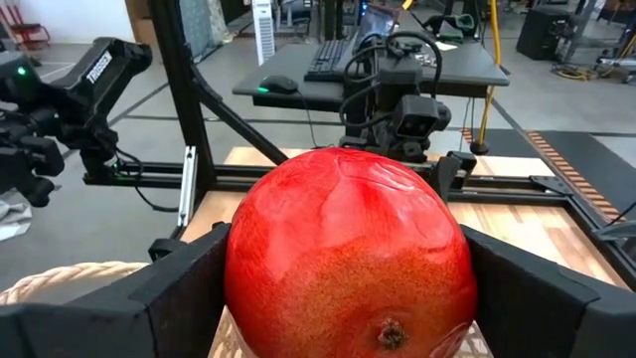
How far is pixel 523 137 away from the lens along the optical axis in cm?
252.9

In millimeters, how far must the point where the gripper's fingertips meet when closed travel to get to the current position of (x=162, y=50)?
532

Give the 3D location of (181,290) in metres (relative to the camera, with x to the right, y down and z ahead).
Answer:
(-0.030, 0.024, 0.071)

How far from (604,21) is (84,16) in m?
6.64

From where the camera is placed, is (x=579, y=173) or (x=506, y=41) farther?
(x=506, y=41)

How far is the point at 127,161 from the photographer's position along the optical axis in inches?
28.82

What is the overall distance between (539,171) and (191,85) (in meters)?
0.75

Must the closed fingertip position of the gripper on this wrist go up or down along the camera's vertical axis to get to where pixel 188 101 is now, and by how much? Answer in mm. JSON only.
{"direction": "up", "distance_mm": 158}

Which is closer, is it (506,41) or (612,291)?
(612,291)

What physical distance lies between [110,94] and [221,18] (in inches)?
182.53

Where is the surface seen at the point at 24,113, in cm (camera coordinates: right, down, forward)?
(-45.7, -10.5, 50.0)

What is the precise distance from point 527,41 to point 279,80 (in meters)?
4.64

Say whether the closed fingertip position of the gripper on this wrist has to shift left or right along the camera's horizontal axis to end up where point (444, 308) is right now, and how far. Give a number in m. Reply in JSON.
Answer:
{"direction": "right", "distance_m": 0.021}

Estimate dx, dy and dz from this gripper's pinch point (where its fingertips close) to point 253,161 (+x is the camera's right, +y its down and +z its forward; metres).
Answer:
(-0.155, -0.064, 0.646)

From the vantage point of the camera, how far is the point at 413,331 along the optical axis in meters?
0.08

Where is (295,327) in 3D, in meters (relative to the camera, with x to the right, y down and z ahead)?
(-0.005, 0.034, 0.074)

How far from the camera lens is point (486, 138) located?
8.271ft

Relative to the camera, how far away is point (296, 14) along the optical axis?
12.657 feet

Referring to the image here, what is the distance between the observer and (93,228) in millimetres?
1809

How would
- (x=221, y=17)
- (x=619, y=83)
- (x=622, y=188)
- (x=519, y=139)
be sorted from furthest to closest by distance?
1. (x=221, y=17)
2. (x=619, y=83)
3. (x=519, y=139)
4. (x=622, y=188)

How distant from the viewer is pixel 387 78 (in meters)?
0.42

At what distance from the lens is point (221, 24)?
467.9cm

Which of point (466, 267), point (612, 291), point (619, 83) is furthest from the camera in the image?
point (619, 83)

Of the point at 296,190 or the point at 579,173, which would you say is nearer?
the point at 296,190

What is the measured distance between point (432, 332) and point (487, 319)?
21 millimetres

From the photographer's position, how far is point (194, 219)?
1.993 feet
